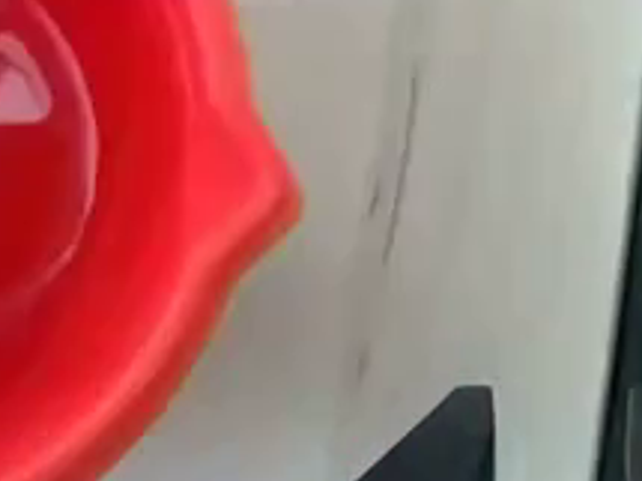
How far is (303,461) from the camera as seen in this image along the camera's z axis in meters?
0.16

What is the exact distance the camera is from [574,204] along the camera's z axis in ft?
0.57

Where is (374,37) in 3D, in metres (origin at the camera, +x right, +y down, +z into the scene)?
(0.010, -0.034, 0.163)

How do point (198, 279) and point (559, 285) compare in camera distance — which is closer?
point (198, 279)

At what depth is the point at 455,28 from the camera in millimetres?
167

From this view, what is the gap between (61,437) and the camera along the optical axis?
97mm

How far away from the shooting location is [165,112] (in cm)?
10.5

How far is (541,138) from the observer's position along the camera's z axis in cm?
17.2

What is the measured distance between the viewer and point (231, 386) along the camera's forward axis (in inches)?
6.25

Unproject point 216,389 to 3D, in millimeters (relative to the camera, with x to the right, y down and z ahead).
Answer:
(-16, 24, 158)

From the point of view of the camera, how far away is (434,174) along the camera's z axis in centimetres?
16.7

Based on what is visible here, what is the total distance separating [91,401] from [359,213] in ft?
0.24

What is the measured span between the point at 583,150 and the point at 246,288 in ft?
0.22

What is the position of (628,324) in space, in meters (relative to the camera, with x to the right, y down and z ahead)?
(0.059, 0.016, 0.178)

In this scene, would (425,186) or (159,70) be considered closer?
(159,70)

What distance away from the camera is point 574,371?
176 millimetres

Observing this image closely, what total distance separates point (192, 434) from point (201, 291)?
6.3 cm

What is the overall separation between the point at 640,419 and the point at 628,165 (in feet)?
0.31

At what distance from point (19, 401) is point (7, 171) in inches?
1.75

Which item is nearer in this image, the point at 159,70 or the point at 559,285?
the point at 159,70

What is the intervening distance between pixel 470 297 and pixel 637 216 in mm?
38
